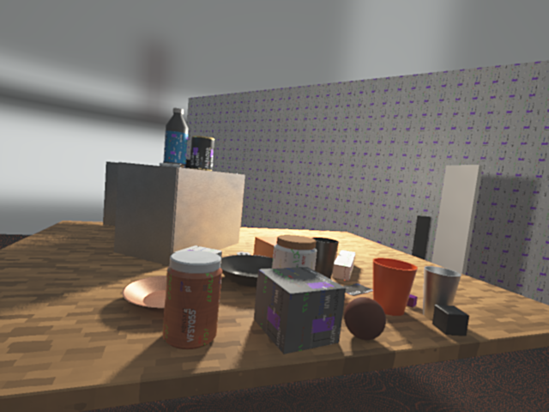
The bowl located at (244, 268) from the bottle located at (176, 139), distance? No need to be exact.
The 3D distance between the bowl located at (244, 268) and the bottle located at (176, 139) comes to 44 centimetres.

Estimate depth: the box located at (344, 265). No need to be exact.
The camera sees the box located at (344, 265) at a depth of 79 centimetres.

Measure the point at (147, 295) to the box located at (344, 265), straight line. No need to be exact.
The direct distance between the point at (147, 295) and the box located at (344, 265) works out to 48 centimetres.

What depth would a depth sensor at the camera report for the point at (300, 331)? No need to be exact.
The point at (300, 331) is at a depth of 43 centimetres.

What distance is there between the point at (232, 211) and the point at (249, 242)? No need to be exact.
The estimated distance from the point at (249, 242) to the point at (232, 211) is 16 centimetres.

